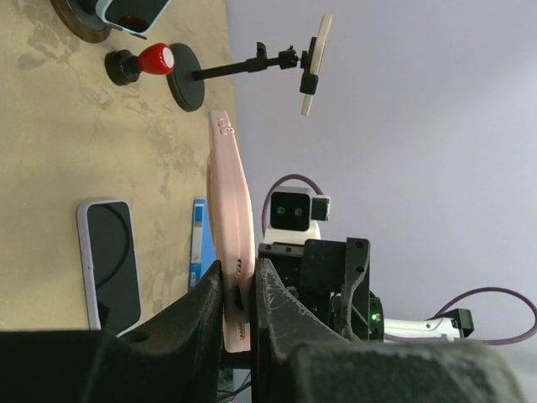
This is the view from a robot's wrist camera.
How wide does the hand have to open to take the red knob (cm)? 4.2
